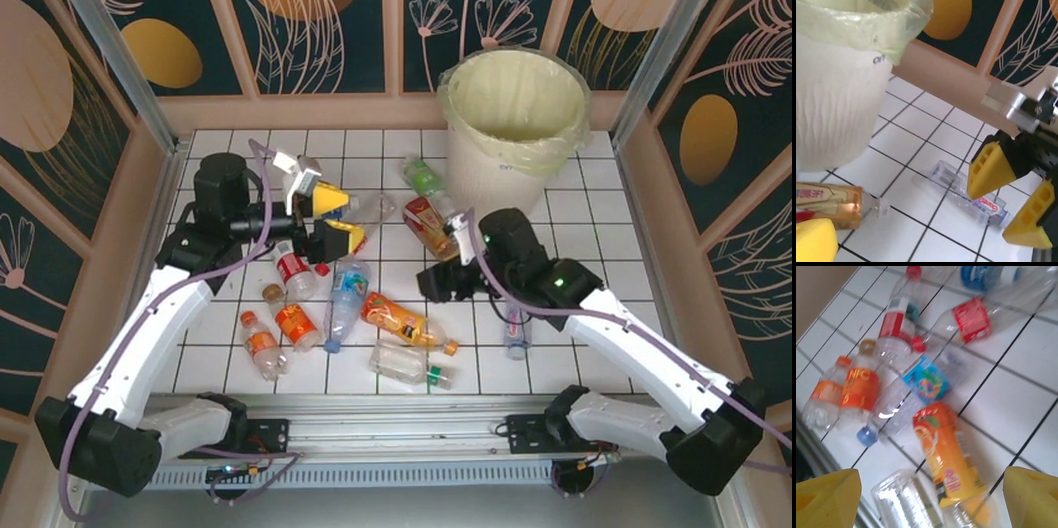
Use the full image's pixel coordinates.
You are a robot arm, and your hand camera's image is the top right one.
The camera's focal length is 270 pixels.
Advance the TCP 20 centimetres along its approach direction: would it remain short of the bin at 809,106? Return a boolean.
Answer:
True
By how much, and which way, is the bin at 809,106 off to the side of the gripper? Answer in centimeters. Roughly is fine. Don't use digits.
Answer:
Left: twenty-two centimetres
